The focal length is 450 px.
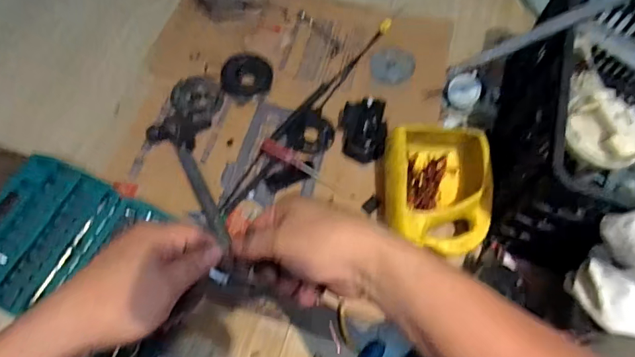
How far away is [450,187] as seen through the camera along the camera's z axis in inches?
33.91

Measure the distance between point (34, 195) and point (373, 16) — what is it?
0.822 meters

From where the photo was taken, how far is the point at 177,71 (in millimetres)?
958

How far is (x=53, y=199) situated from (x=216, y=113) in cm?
33.9

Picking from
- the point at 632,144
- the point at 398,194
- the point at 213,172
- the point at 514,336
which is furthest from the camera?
the point at 213,172

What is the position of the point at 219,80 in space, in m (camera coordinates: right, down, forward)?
(-0.213, -0.213, 0.964)

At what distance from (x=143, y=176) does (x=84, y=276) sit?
607 millimetres

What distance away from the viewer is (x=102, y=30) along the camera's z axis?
103.1cm

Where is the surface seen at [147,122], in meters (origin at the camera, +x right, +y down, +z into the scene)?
(-0.351, -0.115, 0.918)

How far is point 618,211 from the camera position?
588 mm

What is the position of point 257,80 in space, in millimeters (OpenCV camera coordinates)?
(-128, -211, 955)

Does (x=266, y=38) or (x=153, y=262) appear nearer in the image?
(x=153, y=262)

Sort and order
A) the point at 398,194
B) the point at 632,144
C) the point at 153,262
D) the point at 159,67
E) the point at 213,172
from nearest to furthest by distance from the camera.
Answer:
the point at 153,262
the point at 632,144
the point at 398,194
the point at 213,172
the point at 159,67

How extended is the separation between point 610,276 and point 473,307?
459 millimetres

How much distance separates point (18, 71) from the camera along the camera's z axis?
1.002 m

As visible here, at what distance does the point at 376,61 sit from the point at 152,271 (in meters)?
0.815

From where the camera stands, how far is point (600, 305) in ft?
1.941

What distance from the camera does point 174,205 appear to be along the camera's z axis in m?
0.834

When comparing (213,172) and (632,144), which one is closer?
(632,144)

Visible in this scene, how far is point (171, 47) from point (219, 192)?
0.381m

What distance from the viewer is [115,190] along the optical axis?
80.8 centimetres

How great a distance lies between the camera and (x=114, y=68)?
98.3cm
